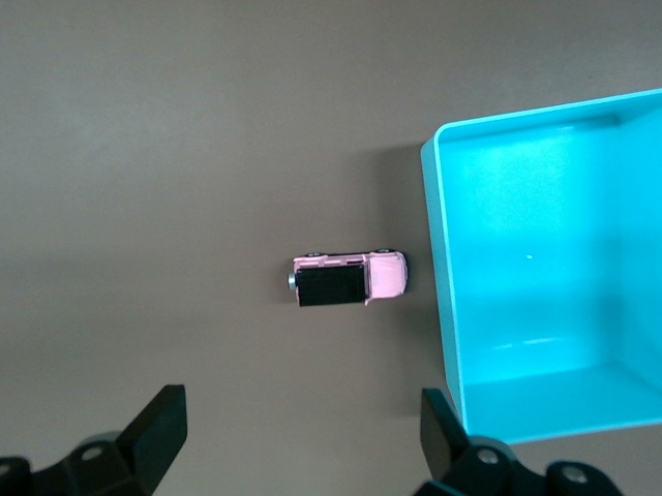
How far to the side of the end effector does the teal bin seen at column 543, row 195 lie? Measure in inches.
Probably 10.0in to the right.
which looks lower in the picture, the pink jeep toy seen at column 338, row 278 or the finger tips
The finger tips are lower in the picture.
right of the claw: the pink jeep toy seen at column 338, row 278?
Yes.
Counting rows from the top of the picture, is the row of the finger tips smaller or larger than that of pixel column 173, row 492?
The row number is smaller for the finger tips.
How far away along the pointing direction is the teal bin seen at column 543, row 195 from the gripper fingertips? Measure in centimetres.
Estimated 29.9cm.
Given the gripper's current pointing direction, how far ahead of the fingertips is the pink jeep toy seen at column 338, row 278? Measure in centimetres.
25.9cm in the pointing direction.
